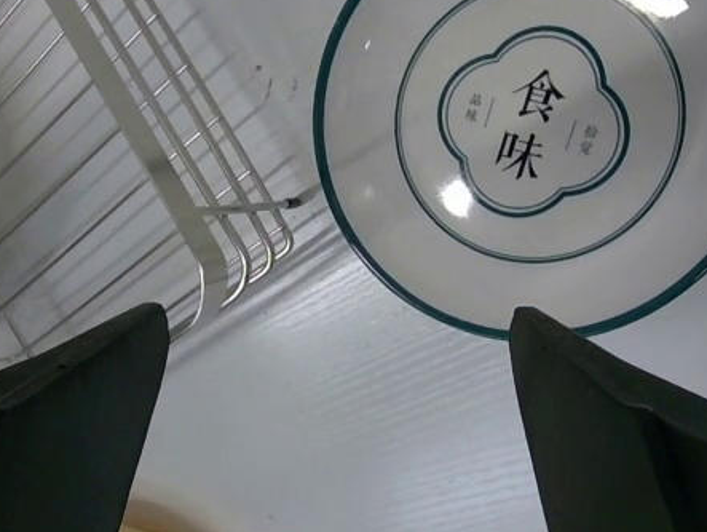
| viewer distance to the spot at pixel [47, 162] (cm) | 36.9 |
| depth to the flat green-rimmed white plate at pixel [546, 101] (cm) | 25.5 |
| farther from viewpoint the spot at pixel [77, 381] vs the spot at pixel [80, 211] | spot at pixel [80, 211] |
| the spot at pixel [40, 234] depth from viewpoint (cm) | 38.4 |
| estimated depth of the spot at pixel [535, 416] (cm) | 12.9 |
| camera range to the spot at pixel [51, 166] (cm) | 36.9 |
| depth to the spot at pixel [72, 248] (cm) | 37.7 |
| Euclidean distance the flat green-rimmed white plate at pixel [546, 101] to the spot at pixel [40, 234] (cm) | 30.5 |
